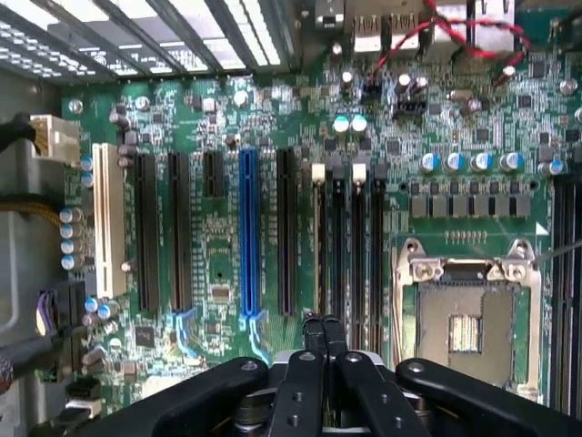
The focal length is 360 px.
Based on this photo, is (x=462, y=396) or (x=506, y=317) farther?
(x=506, y=317)

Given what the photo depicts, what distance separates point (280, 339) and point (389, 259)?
7.6 centimetres

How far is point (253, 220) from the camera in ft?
0.64

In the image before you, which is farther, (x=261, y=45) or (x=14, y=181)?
(x=14, y=181)

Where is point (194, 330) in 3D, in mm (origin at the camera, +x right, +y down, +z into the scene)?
(-57, 64, 210)

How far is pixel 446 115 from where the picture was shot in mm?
189

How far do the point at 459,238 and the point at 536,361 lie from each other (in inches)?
3.03

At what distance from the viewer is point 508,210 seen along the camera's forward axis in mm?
181

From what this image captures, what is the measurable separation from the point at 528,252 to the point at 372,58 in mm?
130

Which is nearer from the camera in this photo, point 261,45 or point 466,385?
point 466,385

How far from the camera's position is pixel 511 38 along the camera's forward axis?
0.16 m

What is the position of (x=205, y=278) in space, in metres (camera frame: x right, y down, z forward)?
(-0.049, 0.032, 0.207)

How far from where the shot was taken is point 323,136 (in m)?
0.20

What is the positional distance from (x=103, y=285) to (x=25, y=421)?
9.0 centimetres

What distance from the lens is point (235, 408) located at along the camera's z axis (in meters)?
0.10

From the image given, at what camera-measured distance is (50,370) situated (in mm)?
187

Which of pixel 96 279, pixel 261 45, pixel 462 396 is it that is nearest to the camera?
pixel 462 396

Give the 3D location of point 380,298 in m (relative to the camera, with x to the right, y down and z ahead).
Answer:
(0.049, 0.041, 0.194)

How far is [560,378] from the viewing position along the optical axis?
0.19 metres

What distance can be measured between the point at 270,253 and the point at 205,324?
0.06m

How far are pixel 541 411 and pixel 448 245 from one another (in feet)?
0.39

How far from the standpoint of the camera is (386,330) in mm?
195

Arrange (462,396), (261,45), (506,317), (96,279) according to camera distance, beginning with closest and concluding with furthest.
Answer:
(462,396) → (261,45) → (506,317) → (96,279)
